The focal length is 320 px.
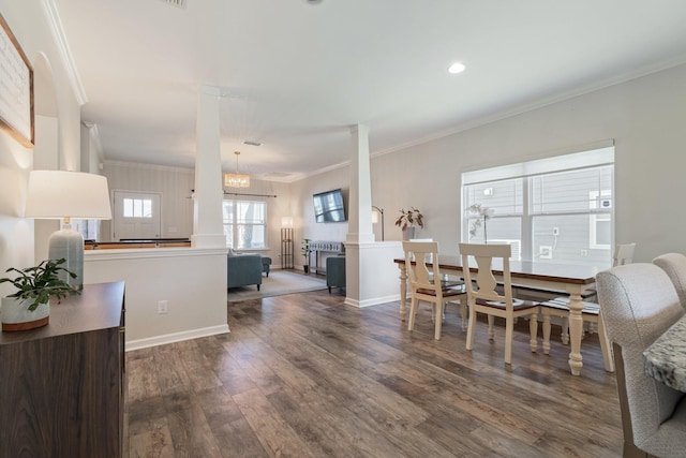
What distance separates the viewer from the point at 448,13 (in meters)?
2.26

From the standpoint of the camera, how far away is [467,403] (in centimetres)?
197

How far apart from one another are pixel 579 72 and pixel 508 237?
201cm

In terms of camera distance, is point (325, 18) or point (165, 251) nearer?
point (325, 18)

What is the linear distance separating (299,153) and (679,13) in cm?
528

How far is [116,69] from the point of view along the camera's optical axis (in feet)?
9.91

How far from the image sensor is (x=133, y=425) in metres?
1.79

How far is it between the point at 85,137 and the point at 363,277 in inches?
178

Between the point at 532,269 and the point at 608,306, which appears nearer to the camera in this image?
the point at 608,306

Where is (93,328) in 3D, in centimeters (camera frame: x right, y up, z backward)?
(-88, -35, -112)

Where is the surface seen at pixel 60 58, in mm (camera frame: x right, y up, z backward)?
(-2361, 1425, -2646)

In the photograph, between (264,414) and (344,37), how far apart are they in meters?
2.76

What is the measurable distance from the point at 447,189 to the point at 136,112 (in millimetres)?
4447

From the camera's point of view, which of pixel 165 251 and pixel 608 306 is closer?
pixel 608 306

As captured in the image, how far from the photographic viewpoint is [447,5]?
86.1 inches

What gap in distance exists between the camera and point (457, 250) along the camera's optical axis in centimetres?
472

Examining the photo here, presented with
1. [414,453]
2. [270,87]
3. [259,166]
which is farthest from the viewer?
[259,166]

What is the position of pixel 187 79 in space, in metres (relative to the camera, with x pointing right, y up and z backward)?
(-1.59, 1.52, -3.23)

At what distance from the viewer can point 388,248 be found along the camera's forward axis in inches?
191

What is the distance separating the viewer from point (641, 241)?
10.1 ft

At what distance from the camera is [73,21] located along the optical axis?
233 centimetres

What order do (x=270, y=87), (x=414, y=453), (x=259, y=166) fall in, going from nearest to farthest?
(x=414, y=453) → (x=270, y=87) → (x=259, y=166)

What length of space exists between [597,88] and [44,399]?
478cm
